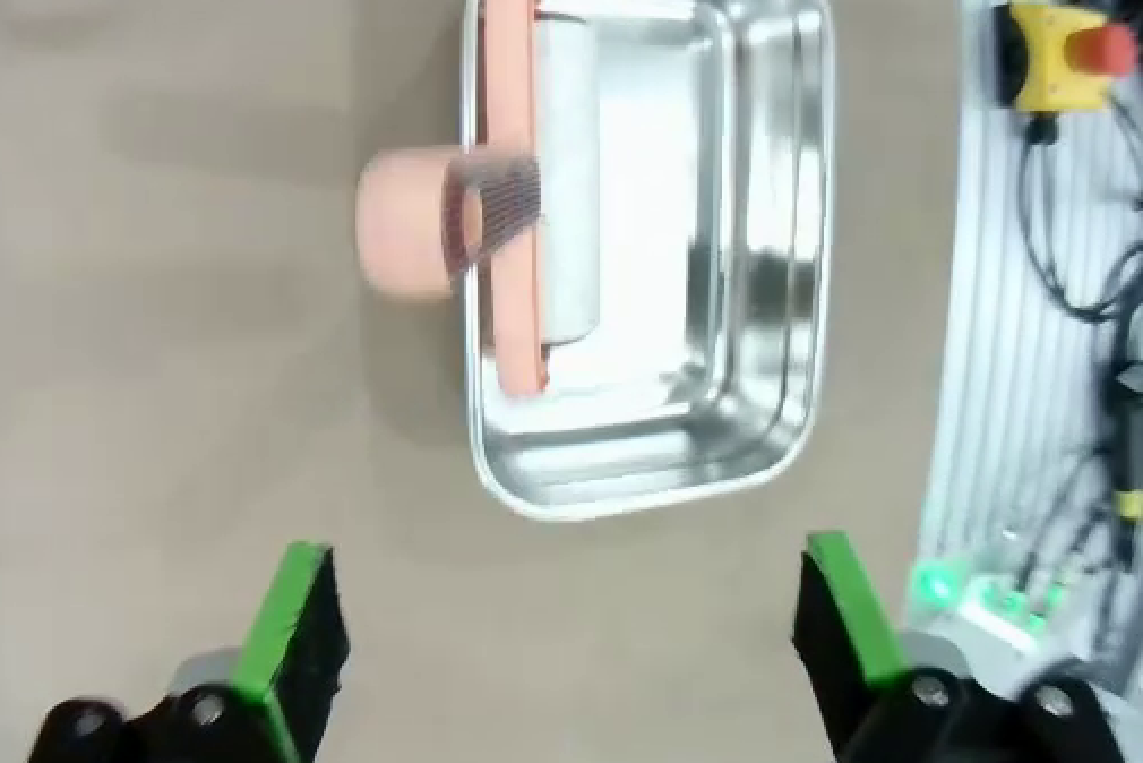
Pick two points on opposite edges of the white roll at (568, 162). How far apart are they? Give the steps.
Actual span ≈ 10.2 cm
Edge pixels: (568, 19), (568, 343)
Span in pixels = 343 - 19 = 324 px
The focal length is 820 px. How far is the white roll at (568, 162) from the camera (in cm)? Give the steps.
Depth = focal length * actual span / span in pixels = 820 * 10.2 / 324 = 25.8 cm
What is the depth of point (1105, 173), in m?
0.595
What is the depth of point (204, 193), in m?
0.261
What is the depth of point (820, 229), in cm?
27.4
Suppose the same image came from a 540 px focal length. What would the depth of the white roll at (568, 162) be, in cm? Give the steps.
Depth = focal length * actual span / span in pixels = 540 * 10.2 / 324 = 17.0 cm
